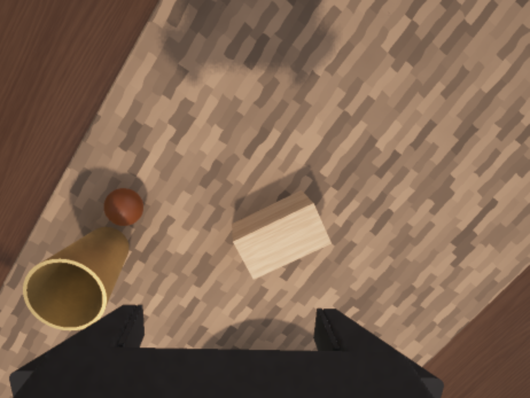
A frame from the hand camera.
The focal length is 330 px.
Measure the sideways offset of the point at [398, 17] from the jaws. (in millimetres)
right 161 millimetres
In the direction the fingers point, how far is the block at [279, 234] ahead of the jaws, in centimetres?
17.3 centimetres
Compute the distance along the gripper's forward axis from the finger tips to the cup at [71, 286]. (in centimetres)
16.4 centimetres
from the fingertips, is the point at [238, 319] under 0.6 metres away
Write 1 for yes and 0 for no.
1
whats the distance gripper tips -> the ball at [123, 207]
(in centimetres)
21.4 centimetres
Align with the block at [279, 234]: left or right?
right
